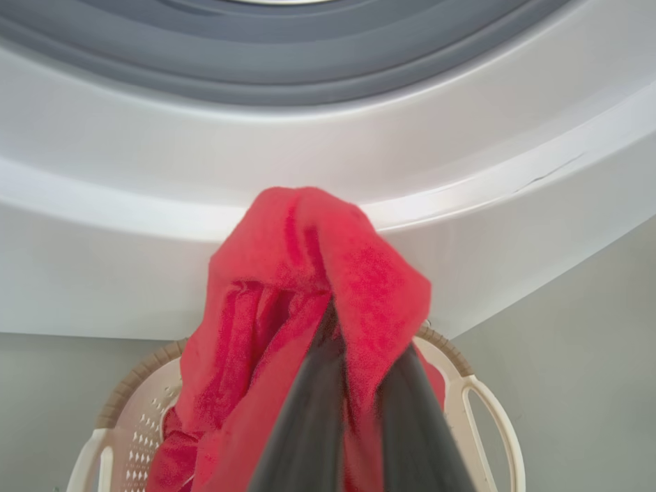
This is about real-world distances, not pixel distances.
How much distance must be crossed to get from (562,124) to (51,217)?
11.48 inches

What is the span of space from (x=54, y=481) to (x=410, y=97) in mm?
445

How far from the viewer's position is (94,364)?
377mm

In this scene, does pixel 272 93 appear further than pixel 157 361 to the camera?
No

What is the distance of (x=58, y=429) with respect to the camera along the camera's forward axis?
13.32 inches

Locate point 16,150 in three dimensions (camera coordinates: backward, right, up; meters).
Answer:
(-0.189, -0.163, 0.050)

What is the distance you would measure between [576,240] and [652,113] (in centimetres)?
11.7

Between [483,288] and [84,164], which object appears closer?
[84,164]

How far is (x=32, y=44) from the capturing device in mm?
148

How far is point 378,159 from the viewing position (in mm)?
202

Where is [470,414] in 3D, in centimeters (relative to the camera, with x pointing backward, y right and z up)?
(-29.9, 13.5, -16.0)

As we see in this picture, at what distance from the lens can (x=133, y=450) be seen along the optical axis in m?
0.26

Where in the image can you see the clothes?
[305,274]

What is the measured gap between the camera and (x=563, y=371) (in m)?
0.52

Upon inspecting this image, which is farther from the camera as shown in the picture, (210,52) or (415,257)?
(415,257)

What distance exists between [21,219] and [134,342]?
0.23m

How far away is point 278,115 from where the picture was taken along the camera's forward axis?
179mm

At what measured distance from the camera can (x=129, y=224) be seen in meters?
0.22
